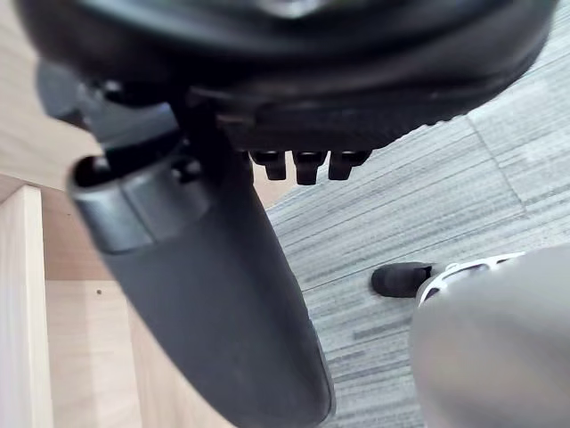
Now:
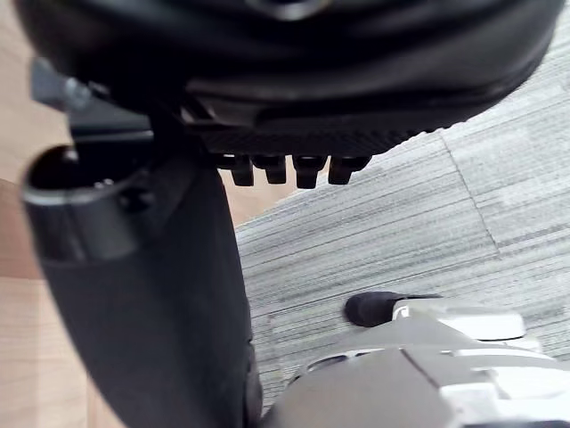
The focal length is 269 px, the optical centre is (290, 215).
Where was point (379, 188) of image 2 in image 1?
[395, 160]
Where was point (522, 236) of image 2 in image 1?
[549, 192]
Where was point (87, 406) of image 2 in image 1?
[138, 393]
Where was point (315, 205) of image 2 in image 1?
[332, 184]
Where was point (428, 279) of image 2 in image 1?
[454, 245]
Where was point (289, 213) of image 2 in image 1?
[306, 195]
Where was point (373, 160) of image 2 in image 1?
hidden
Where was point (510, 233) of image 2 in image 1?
[536, 190]
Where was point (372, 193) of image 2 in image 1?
[389, 165]
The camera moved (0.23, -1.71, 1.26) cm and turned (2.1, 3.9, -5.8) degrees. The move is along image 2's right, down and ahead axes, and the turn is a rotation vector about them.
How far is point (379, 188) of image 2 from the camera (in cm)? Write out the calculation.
Same point in image 1: (395, 160)
Lens distortion: small
Corrected for the turn = (395, 160) rotated by (-2.1, -3.9, 5.8) degrees = (378, 181)
Parallax in y = 181 − 188 = -7 px, too small to triangulate
Depth ≈ 61.0 cm
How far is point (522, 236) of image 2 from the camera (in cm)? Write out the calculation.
Same point in image 1: (549, 192)
Lens distortion: small
Corrected for the turn = (549, 192) rotated by (-2.1, -3.9, 5.8) degrees = (516, 227)
Parallax in y = 227 − 236 = -9 px, too small to triangulate
Depth ≈ 50.5 cm
